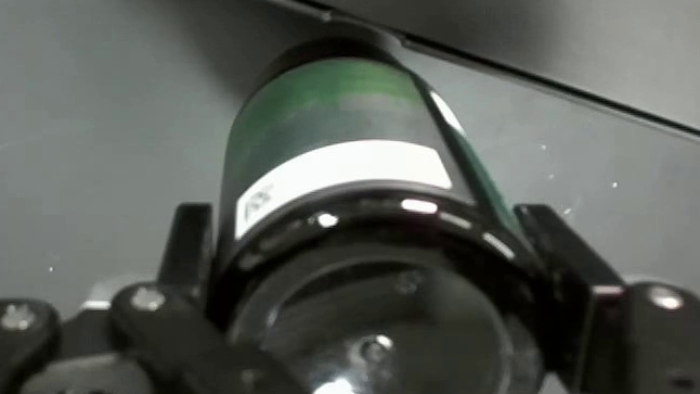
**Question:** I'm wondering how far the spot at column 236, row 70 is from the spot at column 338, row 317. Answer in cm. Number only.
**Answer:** 15.1

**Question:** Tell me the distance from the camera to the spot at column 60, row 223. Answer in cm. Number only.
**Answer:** 29.2

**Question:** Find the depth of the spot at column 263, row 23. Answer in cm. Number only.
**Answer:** 26.7

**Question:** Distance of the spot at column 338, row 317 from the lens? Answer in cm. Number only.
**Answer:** 14.2

